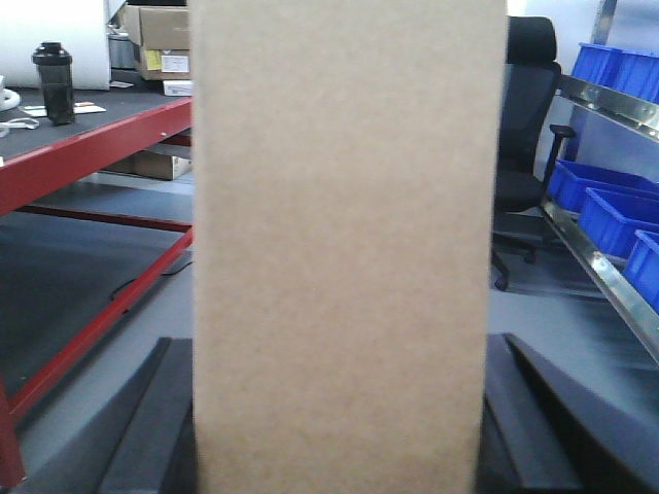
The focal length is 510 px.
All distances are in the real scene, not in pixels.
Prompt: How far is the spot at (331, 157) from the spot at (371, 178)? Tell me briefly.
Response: Approximately 0.7 cm.

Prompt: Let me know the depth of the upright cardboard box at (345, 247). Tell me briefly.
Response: 7.9 cm.

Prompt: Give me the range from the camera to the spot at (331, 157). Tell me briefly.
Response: Somewhere near 7.7 cm.

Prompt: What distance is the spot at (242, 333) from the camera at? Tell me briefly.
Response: Maybe 8.0 cm.

